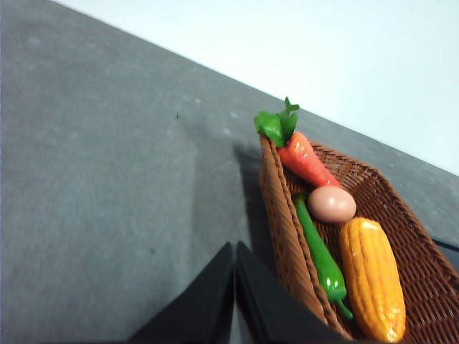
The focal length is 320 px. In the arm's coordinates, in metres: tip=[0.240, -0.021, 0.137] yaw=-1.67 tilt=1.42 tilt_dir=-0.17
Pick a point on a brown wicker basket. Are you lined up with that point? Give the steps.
Brown wicker basket: pixel (287, 237)
Going straight down, the gripper lands: below the picture
Offset right in the picture ≈ 0.072 m
Offset up in the picture ≈ 0.106 m
Picture right, in the arm's axes = (cos(yaw), sin(yaw)) = (cos(-1.67), sin(-1.67)) = (-0.099, -0.995)
Picture up, in the arm's axes = (-sin(yaw), cos(yaw)) = (0.995, -0.099)
Move = offset right × picture right + offset up × picture up = 0.072 × (-0.099, -0.995) + 0.106 × (0.995, -0.099) = (0.098, -0.082) m
New position = tip + move = (0.240, -0.021) + (0.098, -0.082) = (0.338, -0.103) m
Length of the move = √(0.098² + (-0.082)²) = 0.128 m
Lined up (within 0.02 m)? 0.128 ≥ 0.02, so no
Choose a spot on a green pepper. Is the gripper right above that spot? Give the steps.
Green pepper: pixel (320, 252)
Going straight down, the gripper lands: below the picture
Offset right in the picture ≈ 0.115 m
Offset up in the picture ≈ 0.122 m
Picture right, in the arm's axes = (cos(yaw), sin(yaw)) = (cos(-1.67), sin(-1.67)) = (-0.099, -0.995)
Picture up, in the arm's axes = (-sin(yaw), cos(yaw)) = (0.995, -0.099)
Move = offset right × picture right + offset up × picture up = 0.115 × (-0.099, -0.995) + 0.122 × (0.995, -0.099) = (0.110, -0.127) m
New position = tip + move = (0.240, -0.021) + (0.110, -0.127) = (0.350, -0.148) m
Length of the move = √(0.110² + (-0.127)²) = 0.168 m
Lined up (within 0.02 m)? 0.168 ≥ 0.02, so no
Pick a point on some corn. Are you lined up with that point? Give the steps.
Corn: pixel (371, 276)
Going straight down, the gripper lands: below the picture
Offset right in the picture ≈ 0.156 m
Offset up in the picture ≈ 0.104 m
Picture right, in the arm's axes = (cos(yaw), sin(yaw)) = (cos(-1.67), sin(-1.67)) = (-0.099, -0.995)
Picture up, in the arm's axes = (-sin(yaw), cos(yaw)) = (0.995, -0.099)
Move = offset right × picture right + offset up × picture up = 0.156 × (-0.099, -0.995) + 0.104 × (0.995, -0.099) = (0.088, -0.166) m
New position = tip + move = (0.240, -0.021) + (0.088, -0.166) = (0.328, -0.187) m
Length of the move = √(0.088² + (-0.166)²) = 0.188 m
Lined up (within 0.02 m)? 0.188 ≥ 0.02, so no
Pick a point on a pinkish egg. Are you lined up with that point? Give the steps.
Pinkish egg: pixel (331, 204)
Going straight down, the gripper lands: below the picture
Offset right in the picture ≈ 0.151 m
Offset up in the picture ≈ 0.209 m
Picture right, in the arm's axes = (cos(yaw), sin(yaw)) = (cos(-1.67), sin(-1.67)) = (-0.099, -0.995)
Picture up, in the arm's axes = (-sin(yaw), cos(yaw)) = (0.995, -0.099)
Move = offset right × picture right + offset up × picture up = 0.151 × (-0.099, -0.995) + 0.209 × (0.995, -0.099) = (0.193, -0.171) m
New position = tip + move = (0.240, -0.021) + (0.193, -0.171) = (0.433, -0.192) m
Length of the move = √(0.193² + (-0.171)²) = 0.258 m
Lined up (within 0.02 m)? 0.258 ≥ 0.02, so no
